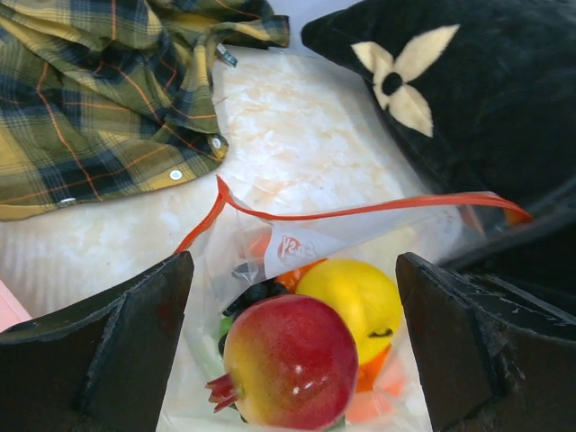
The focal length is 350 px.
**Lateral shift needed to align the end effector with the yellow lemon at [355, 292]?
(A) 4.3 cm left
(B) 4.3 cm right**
B

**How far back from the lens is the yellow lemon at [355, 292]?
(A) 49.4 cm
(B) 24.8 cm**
B

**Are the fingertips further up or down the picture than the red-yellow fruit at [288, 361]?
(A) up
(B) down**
A

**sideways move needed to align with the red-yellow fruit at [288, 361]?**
0.3 cm left.

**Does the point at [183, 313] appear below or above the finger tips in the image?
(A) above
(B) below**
B

